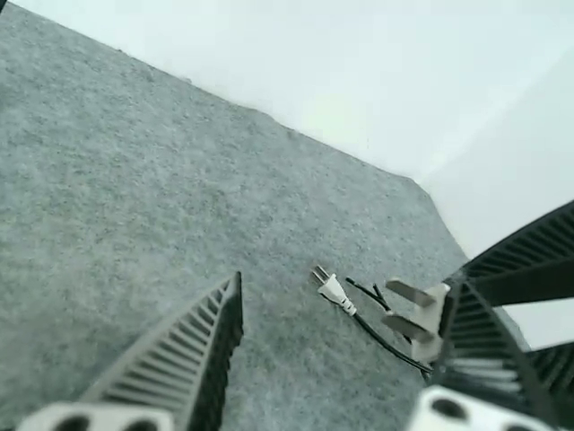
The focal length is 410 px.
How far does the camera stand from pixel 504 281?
0.140m

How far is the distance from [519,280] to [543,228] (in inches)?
0.82

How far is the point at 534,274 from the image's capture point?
135mm

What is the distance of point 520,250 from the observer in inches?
5.72

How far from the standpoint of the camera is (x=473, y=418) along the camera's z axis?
74 millimetres

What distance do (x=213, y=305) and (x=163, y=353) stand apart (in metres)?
0.020

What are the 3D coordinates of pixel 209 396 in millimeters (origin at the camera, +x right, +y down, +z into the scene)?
(-15, 39, 86)

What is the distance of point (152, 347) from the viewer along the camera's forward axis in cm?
8.7

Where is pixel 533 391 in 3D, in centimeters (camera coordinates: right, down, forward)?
(5.0, 3.5, 8.1)

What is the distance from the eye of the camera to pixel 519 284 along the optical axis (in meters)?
0.138

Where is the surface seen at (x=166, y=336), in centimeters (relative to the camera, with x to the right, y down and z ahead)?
(-2.5, 2.7, 9.1)

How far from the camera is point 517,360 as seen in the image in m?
0.088

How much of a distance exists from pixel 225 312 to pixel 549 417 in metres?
0.072

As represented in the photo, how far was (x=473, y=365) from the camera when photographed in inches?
3.61

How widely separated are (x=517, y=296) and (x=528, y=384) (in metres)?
0.064

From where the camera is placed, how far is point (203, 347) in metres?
0.091
